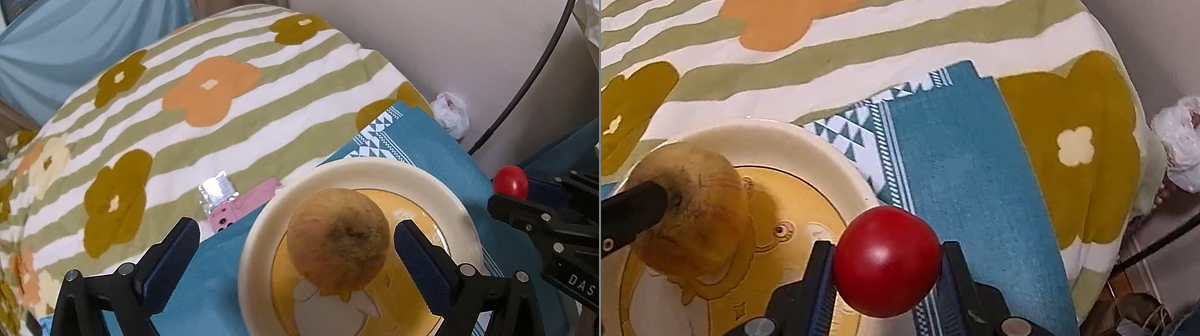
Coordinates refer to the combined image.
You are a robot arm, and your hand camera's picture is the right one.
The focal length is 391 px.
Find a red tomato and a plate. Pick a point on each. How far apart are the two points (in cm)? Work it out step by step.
Red tomato: pixel (887, 260), depth ~ 10.2 cm
Plate: pixel (820, 145), depth ~ 21.0 cm
Difference in the image plane ~ 4.9 cm
Depth difference = 21.0 - 10.2 = 10.8 cm
Distance = sqrt(difference in the image plane**2 + depth difference**2) = sqrt(4.9**2 + 10.8**2) = 11.9 cm
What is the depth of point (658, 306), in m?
0.198
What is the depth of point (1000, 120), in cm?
23.4
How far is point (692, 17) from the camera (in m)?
0.675
